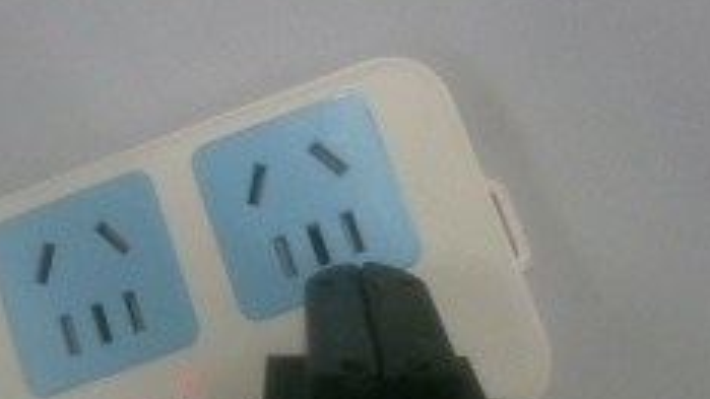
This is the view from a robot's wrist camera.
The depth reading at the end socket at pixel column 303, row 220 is 12 cm.
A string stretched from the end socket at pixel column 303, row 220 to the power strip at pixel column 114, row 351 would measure 4 cm.
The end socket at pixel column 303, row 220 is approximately 3 cm in width.
